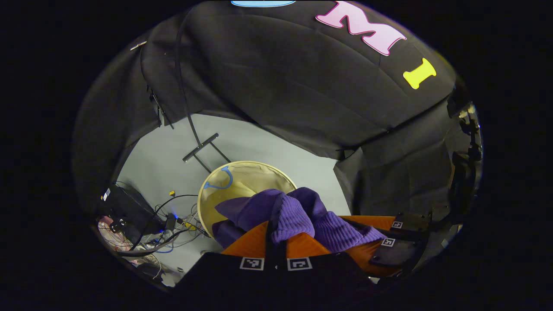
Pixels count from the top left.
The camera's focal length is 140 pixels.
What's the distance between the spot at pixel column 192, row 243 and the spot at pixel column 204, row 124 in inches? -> Straight line: 34.8 inches.
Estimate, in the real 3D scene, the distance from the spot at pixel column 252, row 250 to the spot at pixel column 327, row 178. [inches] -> Estimated: 41.4 inches.
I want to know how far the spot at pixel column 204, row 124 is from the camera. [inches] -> Close to 31.5 inches.
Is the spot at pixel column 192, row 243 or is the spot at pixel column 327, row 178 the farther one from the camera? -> That would be the spot at pixel column 327, row 178.
